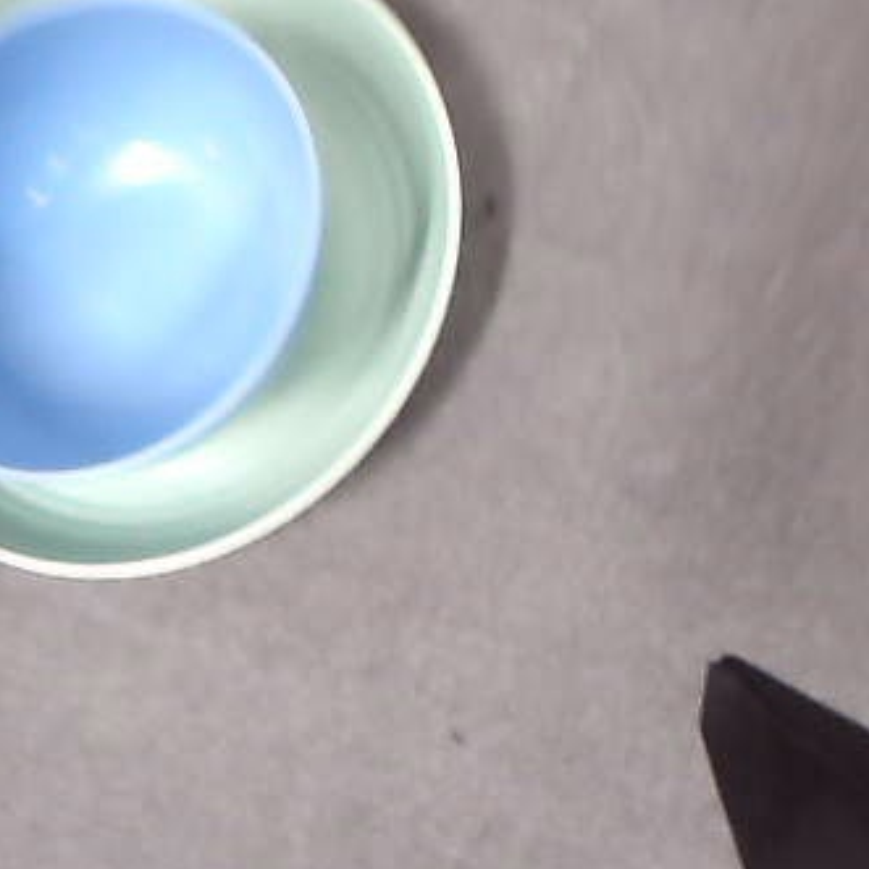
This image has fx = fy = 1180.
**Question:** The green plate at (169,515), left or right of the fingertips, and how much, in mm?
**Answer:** About 29 millimetres left.

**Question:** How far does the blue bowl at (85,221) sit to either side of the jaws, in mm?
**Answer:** Looks like 58 millimetres left.

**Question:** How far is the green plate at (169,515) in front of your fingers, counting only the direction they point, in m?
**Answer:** Estimated 0.206 metres.

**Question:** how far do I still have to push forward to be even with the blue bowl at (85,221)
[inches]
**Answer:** The blue bowl at (85,221) is 10.5 inches ahead.

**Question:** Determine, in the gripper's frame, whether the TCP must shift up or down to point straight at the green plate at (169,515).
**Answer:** The gripper should go down.

